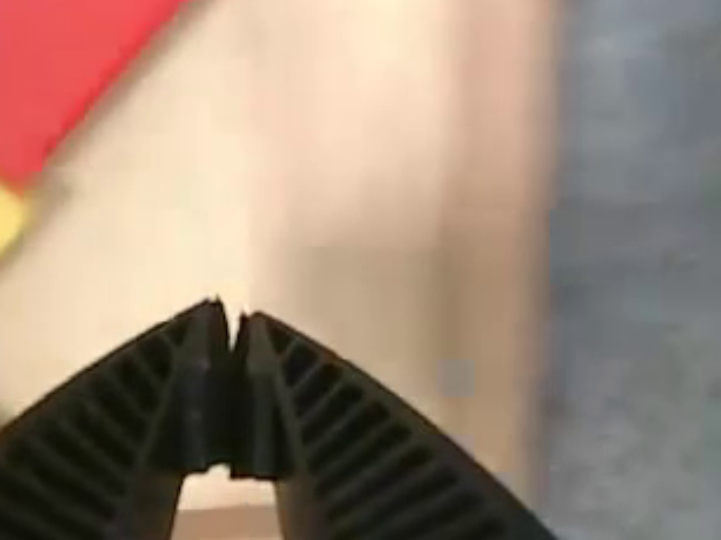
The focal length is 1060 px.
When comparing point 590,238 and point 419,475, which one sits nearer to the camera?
point 419,475

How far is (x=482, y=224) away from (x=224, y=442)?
0.046m

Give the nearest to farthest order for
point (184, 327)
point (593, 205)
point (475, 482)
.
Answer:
point (475, 482) < point (184, 327) < point (593, 205)

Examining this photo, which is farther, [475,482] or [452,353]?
[452,353]

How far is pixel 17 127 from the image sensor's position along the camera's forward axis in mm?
127

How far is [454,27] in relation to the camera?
0.430 ft

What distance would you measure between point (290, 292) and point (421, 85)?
0.033 m

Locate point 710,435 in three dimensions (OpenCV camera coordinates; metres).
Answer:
(0.052, 0.024, 0.164)

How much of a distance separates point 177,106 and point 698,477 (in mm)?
97

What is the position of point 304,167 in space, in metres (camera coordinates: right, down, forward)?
(-0.007, -0.013, 0.137)

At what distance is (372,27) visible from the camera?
5.11 inches

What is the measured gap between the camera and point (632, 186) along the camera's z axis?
0.146 meters

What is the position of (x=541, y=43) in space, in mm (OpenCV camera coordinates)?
(23, -29, 134)

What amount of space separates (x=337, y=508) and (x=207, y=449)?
25mm

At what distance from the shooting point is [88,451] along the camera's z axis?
0.100 meters

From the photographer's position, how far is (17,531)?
0.297 feet

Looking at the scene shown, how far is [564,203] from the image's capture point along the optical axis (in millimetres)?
145

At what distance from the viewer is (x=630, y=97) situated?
140 mm

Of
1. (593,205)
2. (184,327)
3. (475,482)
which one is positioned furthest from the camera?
(593,205)

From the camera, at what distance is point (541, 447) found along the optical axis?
162mm

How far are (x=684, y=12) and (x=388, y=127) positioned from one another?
1.60 inches
